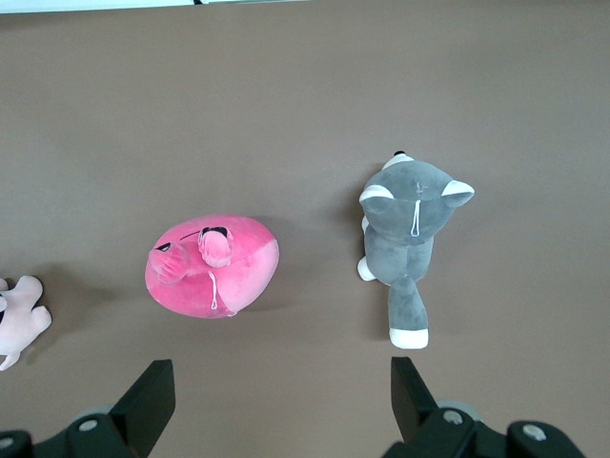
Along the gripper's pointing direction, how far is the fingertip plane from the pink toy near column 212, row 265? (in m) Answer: around 0.27 meters
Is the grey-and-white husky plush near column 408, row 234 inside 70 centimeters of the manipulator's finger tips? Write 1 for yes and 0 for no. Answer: 1
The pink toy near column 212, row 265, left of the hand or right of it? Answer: left
